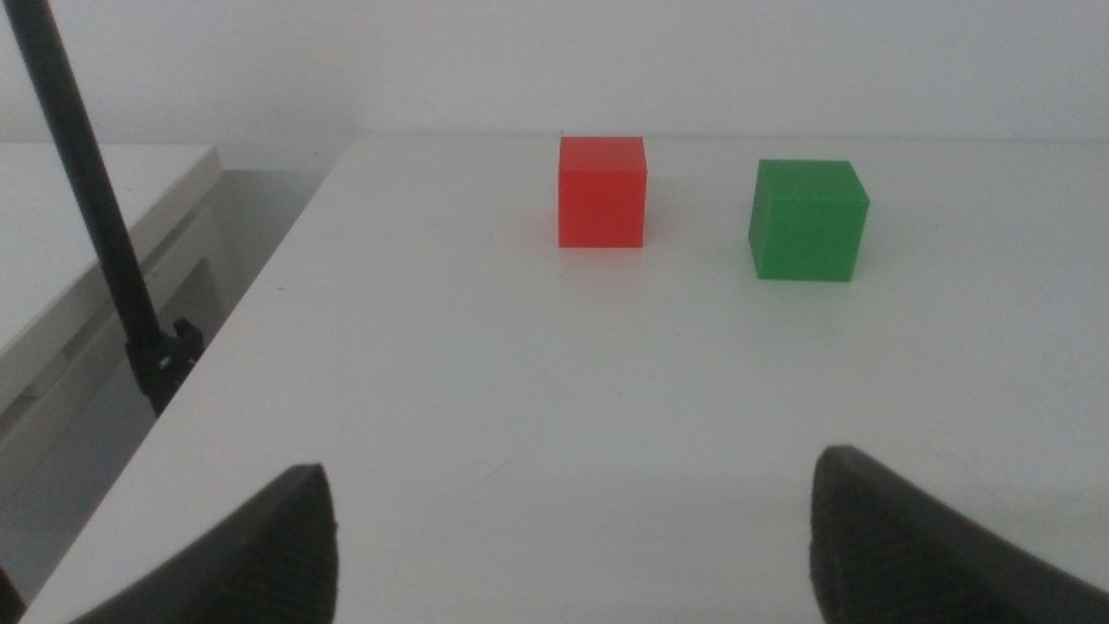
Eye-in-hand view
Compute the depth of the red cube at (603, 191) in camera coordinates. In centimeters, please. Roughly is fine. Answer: Around 45 cm.
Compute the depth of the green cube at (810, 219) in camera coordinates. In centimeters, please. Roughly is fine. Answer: Around 41 cm.
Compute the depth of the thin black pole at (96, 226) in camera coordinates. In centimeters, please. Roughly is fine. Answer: Around 43 cm.
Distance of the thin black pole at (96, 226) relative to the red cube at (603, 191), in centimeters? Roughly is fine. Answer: Around 28 cm.
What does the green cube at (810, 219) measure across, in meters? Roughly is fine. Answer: Around 0.06 m.
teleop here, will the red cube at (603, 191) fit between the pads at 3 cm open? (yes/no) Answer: No.
